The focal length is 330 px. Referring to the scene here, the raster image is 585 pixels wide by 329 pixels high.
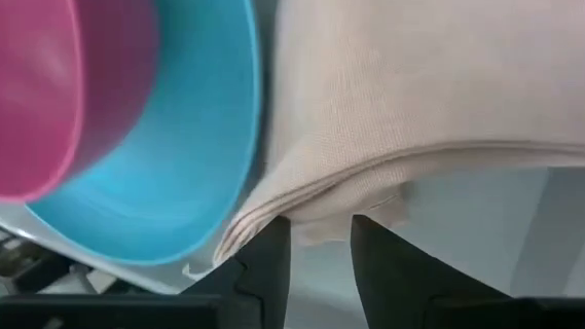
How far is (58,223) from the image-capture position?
23.7 cm

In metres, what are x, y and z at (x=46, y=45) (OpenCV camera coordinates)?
(-0.135, -0.065, 0.182)

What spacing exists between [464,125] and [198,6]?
0.424 ft

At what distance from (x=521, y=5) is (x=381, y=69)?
0.163ft

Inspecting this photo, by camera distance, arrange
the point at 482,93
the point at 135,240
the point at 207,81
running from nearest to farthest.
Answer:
the point at 482,93, the point at 207,81, the point at 135,240

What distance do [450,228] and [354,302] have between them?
0.243 feet

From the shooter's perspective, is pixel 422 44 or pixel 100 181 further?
pixel 100 181

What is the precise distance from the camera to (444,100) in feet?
0.399

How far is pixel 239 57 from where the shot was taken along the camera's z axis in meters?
0.160

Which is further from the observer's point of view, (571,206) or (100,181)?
(100,181)

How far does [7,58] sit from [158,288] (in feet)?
0.542

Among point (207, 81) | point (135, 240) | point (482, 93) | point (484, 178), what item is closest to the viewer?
point (482, 93)

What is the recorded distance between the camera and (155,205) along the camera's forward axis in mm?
225

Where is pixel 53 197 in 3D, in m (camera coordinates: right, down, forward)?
(-0.177, 0.025, 0.244)

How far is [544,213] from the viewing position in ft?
0.459

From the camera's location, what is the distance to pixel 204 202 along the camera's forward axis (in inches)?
8.03

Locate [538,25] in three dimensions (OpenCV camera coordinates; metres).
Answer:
(0.084, -0.048, 0.115)

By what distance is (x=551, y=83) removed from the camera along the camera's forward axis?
11.8 centimetres

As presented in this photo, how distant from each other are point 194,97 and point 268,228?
116 millimetres

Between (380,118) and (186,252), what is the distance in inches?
5.35

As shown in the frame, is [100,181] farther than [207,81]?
Yes

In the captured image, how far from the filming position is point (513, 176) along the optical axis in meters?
0.140

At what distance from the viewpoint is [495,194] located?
14.6 centimetres
